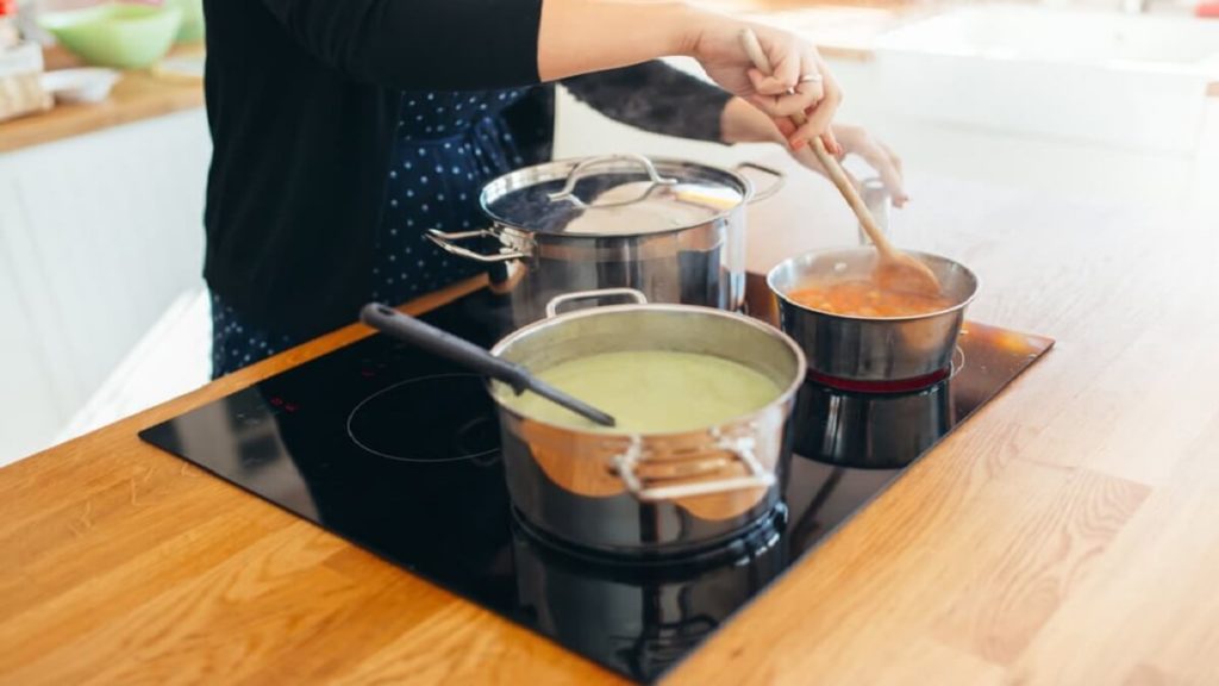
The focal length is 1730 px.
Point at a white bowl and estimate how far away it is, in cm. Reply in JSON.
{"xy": [81, 85], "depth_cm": 276.8}
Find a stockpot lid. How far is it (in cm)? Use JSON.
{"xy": [612, 197], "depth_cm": 160.9}
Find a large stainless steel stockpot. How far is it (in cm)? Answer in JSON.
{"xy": [616, 231], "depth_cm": 151.4}
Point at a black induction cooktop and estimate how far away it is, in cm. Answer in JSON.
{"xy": [457, 511], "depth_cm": 134.8}
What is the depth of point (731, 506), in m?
1.25
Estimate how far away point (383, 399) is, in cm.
152.7
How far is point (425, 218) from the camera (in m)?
1.83
